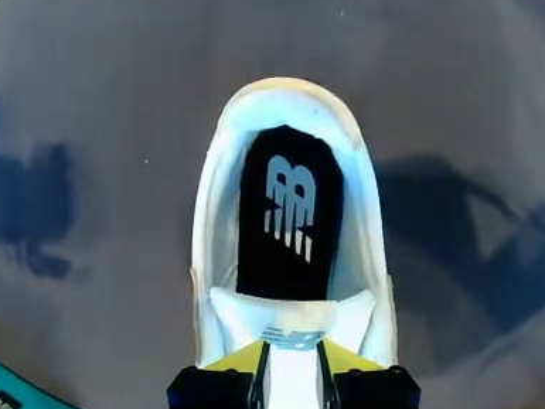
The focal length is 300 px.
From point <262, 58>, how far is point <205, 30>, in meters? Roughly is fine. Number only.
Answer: 0.06
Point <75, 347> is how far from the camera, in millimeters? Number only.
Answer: 236
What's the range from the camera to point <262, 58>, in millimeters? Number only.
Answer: 216
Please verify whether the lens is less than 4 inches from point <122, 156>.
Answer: no
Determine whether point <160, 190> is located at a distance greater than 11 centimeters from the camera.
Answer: yes
